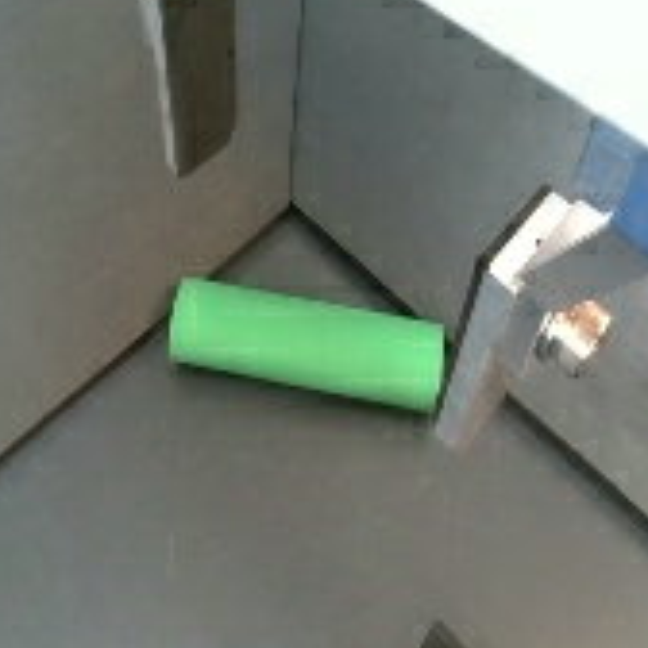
Compute the depth of the dark floor @ column 144, row 619 in camera coordinates.
a. 121 cm
b. 28 cm
c. 58 cm
b
Pixel column 376, row 638 or pixel column 237, row 460: which one is farther away from the camera?
a. pixel column 376, row 638
b. pixel column 237, row 460
b
what is distance of pixel column 75, row 156 to the camera
a. 33 cm
b. 148 cm
c. 90 cm
d. 55 cm
a
what depth is pixel column 626, row 418 at
a. 20 cm
b. 32 cm
b
